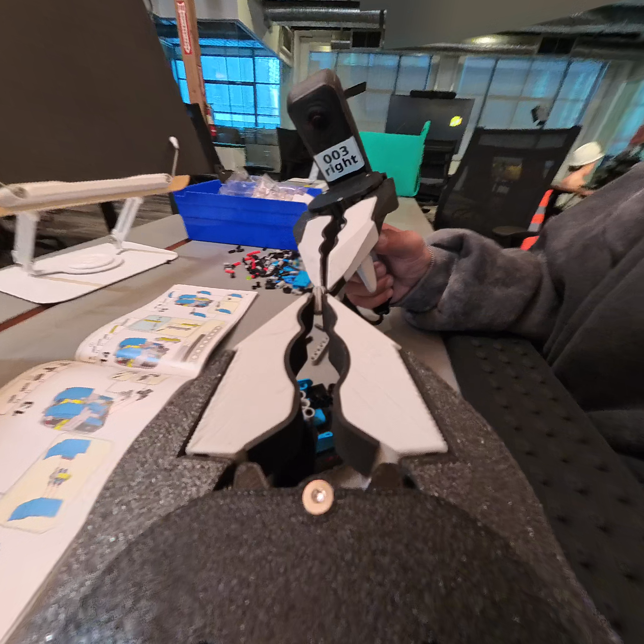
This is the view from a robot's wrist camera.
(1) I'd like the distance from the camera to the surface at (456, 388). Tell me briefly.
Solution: Maybe 27.4 cm.
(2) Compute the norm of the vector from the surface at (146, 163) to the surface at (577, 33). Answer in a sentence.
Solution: It's about 742.9 cm.
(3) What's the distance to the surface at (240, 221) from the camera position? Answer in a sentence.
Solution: The depth is 56.0 cm.
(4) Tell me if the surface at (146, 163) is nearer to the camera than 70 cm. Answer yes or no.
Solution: yes
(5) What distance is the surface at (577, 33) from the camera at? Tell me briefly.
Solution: About 439.2 cm from the camera.
